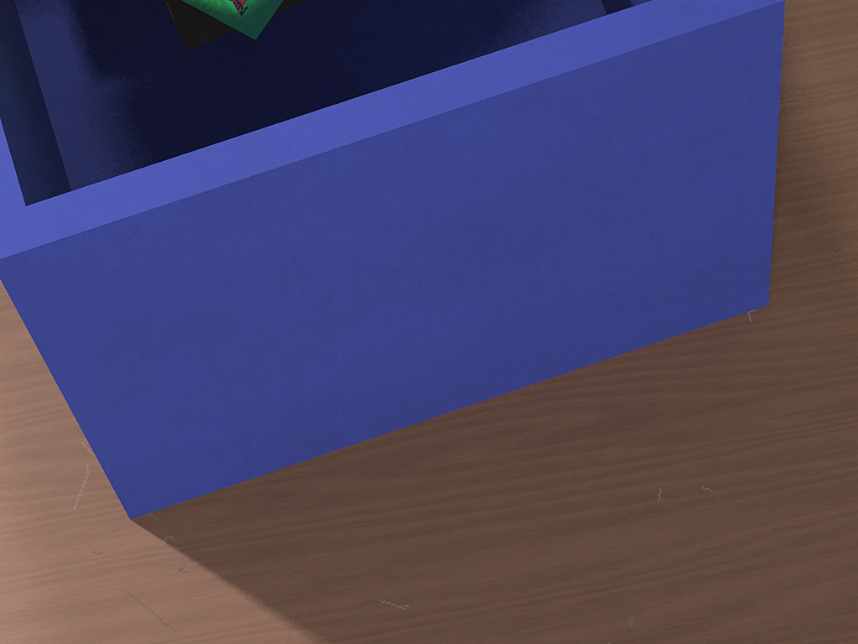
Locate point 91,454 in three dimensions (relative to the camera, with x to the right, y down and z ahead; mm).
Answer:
(-101, 39, 791)

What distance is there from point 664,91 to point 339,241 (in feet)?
0.297

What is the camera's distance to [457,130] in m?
0.643

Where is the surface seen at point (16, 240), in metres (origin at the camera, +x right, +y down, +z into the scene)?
(-0.098, -0.019, 0.629)

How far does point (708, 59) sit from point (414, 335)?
129 mm

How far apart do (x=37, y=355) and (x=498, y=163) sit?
8.03 inches

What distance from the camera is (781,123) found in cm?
81.7

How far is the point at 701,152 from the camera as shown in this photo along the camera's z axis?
69.2 cm

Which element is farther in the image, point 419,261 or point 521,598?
point 521,598

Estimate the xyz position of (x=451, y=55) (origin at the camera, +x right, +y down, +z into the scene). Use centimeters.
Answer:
(0.7, -8.4, 83.4)

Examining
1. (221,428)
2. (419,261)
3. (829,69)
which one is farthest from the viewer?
(829,69)

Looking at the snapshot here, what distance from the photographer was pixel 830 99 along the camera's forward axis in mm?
819

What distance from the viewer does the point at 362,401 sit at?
76.0cm

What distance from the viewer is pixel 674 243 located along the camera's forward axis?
28.92 inches

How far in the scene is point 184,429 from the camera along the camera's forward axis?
2.426ft

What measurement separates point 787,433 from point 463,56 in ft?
0.529

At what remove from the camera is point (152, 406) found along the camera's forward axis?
72.0 centimetres

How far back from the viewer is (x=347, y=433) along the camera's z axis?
2.546 ft

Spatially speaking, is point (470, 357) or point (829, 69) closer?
point (470, 357)

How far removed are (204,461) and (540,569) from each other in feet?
0.332

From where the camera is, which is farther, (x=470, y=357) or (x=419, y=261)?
(x=470, y=357)

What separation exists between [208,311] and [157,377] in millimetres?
33

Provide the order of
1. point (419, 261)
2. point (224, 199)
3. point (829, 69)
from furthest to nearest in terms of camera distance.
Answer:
point (829, 69) → point (419, 261) → point (224, 199)
